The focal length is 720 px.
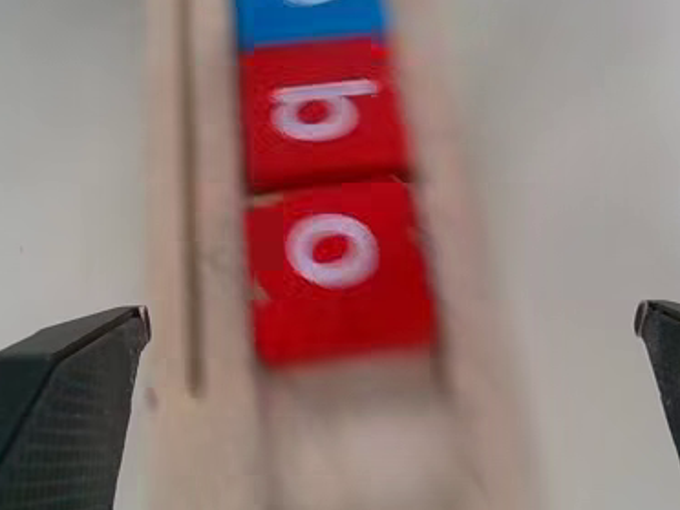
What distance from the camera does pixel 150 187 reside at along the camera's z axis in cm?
14.9

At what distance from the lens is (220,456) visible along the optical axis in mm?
126

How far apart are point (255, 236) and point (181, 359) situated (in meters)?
0.026

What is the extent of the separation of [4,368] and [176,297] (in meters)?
0.063

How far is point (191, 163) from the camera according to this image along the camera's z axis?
0.476ft

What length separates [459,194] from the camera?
0.143 metres

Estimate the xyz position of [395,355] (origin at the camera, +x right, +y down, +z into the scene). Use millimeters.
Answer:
(10, 18, 130)

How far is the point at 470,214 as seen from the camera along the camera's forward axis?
0.141 metres

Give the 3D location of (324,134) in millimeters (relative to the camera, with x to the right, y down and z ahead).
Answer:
(-3, -23, 141)

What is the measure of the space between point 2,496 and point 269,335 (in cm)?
6.7

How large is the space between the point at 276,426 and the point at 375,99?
0.066 meters

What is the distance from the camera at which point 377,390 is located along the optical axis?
13.0 cm

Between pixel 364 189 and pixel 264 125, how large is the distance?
0.081 feet

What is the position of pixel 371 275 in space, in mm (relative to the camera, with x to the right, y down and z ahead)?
(6, 4, 129)

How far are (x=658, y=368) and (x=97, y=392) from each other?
0.075 m

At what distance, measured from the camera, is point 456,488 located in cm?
12.3

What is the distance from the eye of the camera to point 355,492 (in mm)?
125

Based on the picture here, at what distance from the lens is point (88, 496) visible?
8.0 centimetres
